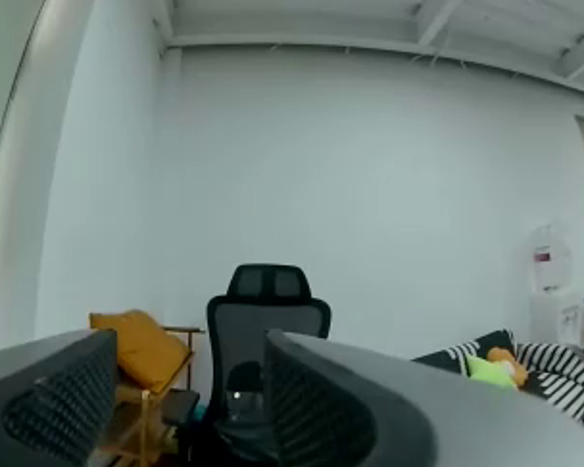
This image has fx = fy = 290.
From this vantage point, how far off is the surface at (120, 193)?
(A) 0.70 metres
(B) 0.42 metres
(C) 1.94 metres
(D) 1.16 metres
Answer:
(D)
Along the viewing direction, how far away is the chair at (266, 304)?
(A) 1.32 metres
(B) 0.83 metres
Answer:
(A)
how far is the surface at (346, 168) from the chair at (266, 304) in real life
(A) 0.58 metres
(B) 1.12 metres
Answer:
(B)
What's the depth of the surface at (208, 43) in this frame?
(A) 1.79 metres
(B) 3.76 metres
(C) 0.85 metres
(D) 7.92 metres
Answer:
(A)
